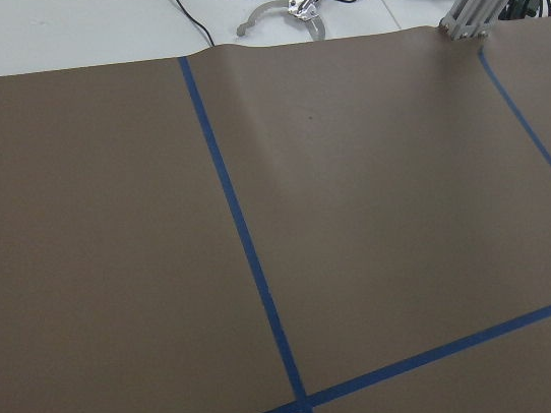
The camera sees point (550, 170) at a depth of 56 cm.
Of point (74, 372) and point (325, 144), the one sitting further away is point (325, 144).
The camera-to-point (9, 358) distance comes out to 37 cm.
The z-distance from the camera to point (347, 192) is 50 cm.
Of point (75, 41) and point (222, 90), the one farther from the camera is point (75, 41).
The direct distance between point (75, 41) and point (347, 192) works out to 45 cm.
